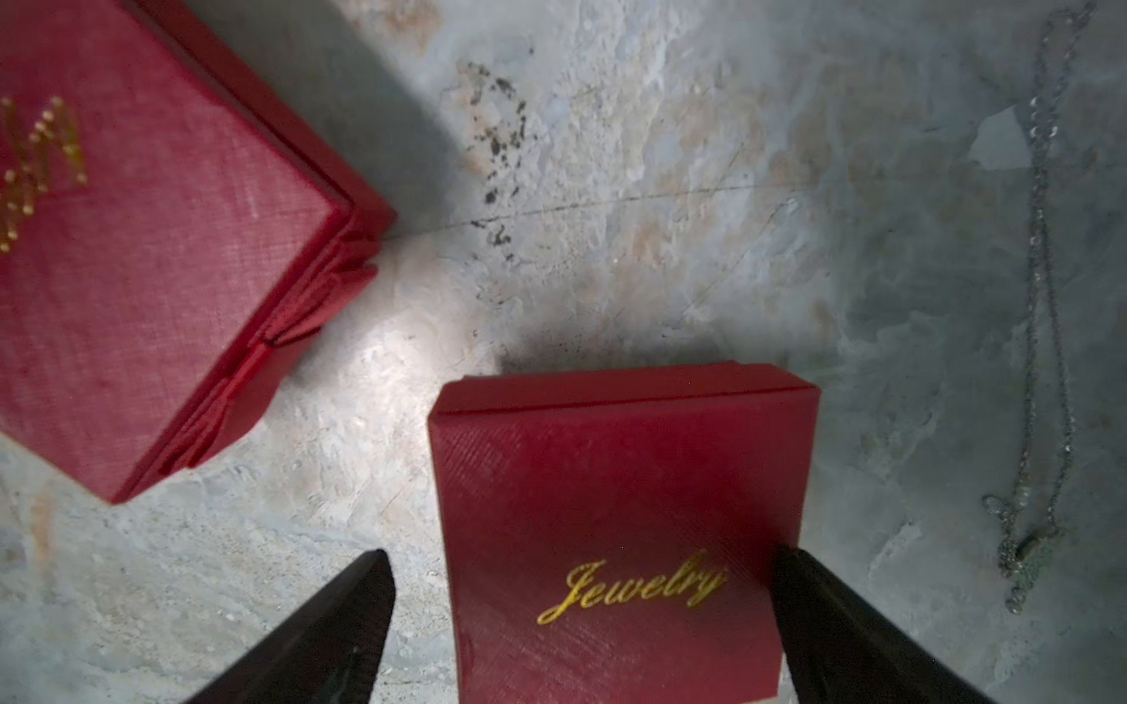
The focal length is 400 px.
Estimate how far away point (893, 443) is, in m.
0.126
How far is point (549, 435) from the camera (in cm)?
8.2
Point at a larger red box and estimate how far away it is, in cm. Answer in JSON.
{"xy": [139, 244], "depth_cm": 7.1}
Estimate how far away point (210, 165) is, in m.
0.068
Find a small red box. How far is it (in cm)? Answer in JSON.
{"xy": [615, 518], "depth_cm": 8.8}
